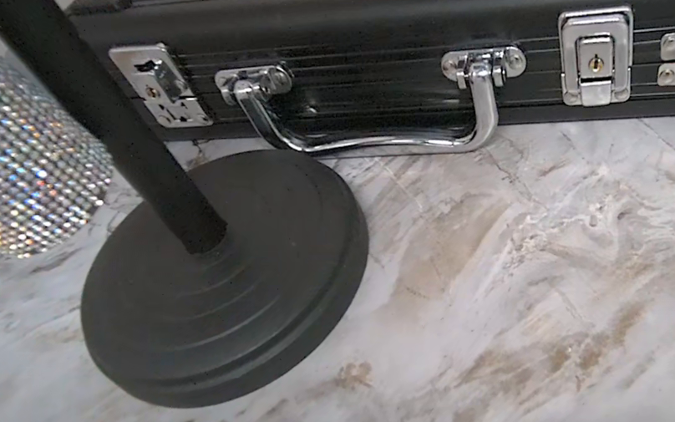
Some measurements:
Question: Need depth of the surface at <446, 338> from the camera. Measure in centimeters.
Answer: 19.6

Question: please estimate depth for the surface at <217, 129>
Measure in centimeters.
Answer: 31.3

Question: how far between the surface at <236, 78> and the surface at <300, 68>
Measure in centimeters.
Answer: 2.8

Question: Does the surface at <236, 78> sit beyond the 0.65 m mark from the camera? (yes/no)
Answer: no

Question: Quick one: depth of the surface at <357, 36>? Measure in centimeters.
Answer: 24.3

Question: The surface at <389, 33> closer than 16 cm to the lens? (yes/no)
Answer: no

